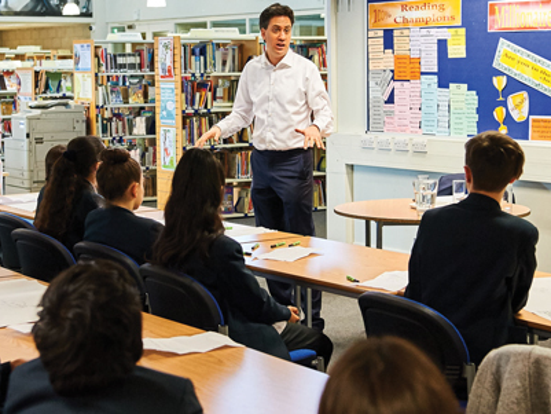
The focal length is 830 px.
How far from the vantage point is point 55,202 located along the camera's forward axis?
391 centimetres

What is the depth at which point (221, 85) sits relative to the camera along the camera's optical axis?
9.15 meters

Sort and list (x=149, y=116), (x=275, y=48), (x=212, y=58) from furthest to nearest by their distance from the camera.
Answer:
1. (x=149, y=116)
2. (x=212, y=58)
3. (x=275, y=48)

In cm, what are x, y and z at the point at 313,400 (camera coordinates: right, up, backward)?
(9, -43, -186)

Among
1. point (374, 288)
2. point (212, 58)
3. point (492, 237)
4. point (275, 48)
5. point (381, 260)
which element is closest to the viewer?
point (492, 237)

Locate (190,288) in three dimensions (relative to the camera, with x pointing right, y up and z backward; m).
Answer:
(-0.26, -0.25, -2.61)

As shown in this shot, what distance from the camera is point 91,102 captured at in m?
10.5

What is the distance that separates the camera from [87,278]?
144 centimetres

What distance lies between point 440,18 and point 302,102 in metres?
1.70

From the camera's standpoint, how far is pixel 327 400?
3.00ft

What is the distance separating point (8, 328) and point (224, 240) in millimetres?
719

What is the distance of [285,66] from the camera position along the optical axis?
501cm

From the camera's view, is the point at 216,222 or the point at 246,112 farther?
the point at 246,112

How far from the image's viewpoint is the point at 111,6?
17.0 metres

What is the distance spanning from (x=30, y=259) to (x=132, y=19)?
1329 cm

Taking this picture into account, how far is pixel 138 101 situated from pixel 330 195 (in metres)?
4.32

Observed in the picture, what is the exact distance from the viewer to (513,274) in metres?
2.49

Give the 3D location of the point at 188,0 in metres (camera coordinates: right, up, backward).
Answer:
(-1.51, 3.61, -14.70)

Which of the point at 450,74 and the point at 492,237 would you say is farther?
the point at 450,74

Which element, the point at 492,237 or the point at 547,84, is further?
the point at 547,84

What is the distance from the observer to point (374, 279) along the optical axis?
307 cm

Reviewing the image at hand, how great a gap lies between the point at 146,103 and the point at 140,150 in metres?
0.59

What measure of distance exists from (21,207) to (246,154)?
432cm
